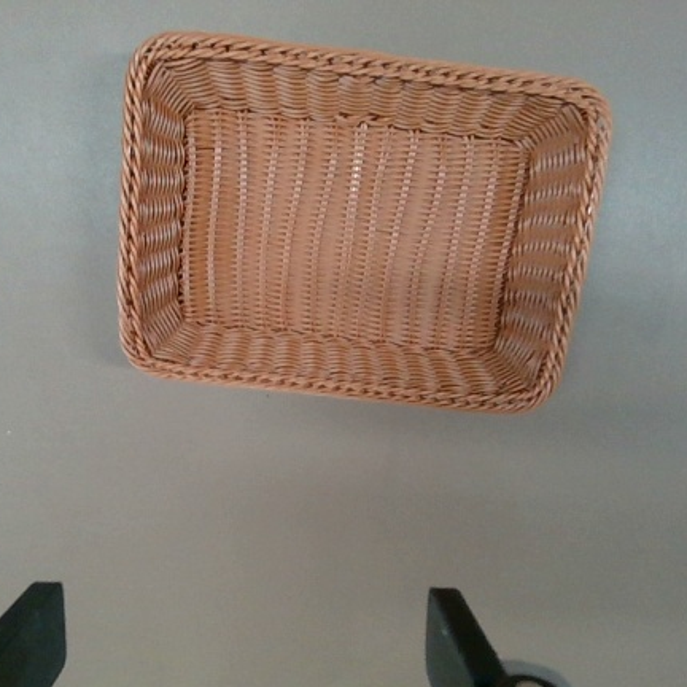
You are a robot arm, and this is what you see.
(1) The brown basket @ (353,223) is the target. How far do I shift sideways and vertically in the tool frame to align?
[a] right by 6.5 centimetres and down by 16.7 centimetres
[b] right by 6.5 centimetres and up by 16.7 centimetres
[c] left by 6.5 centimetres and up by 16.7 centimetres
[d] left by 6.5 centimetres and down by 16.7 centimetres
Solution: [b]
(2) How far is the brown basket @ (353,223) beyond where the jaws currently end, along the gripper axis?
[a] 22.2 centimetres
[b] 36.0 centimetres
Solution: [b]
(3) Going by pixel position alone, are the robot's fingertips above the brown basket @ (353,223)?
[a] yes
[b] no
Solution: [b]
